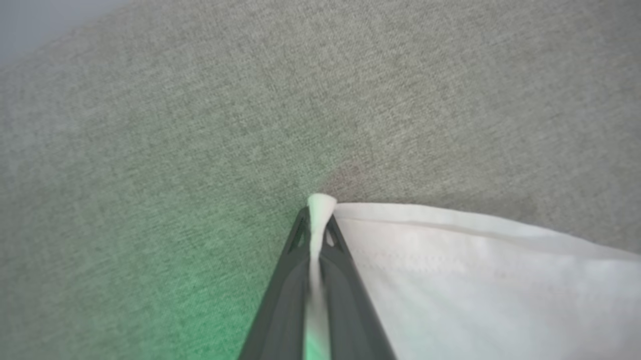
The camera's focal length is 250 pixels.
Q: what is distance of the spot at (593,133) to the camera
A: About 99 millimetres
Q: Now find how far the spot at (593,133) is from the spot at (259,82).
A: About 142 millimetres
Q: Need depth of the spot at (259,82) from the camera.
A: About 94 millimetres
